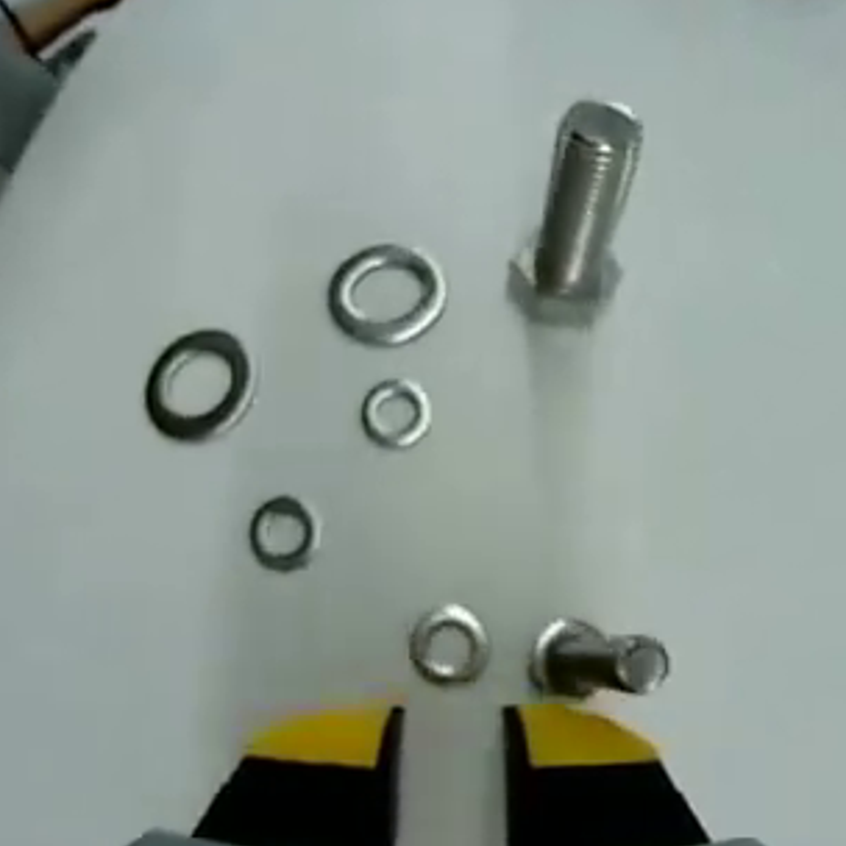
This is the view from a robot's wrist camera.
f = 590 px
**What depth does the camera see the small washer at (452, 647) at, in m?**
From the viewpoint of this photo, the small washer at (452, 647) is 0.137 m away.

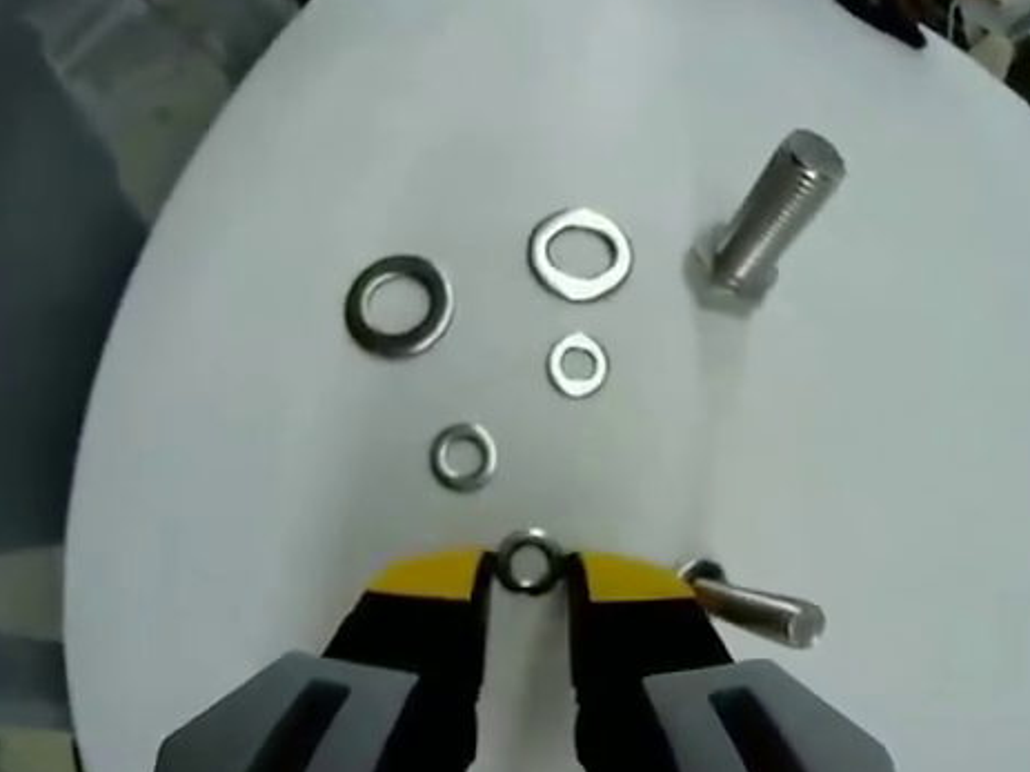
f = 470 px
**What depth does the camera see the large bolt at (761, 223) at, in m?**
From the viewpoint of this photo, the large bolt at (761, 223) is 0.114 m away.

